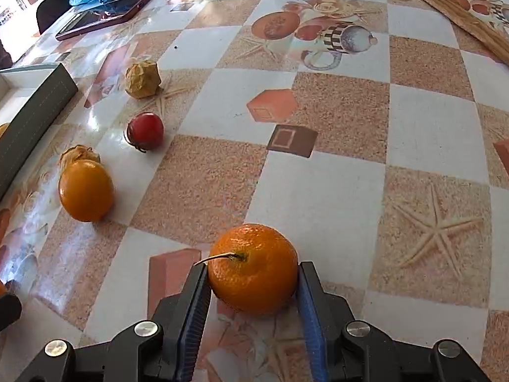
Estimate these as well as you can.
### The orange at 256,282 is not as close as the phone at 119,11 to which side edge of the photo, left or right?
left

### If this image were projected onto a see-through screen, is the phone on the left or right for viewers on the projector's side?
left

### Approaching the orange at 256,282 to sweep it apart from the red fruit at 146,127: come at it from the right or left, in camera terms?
left

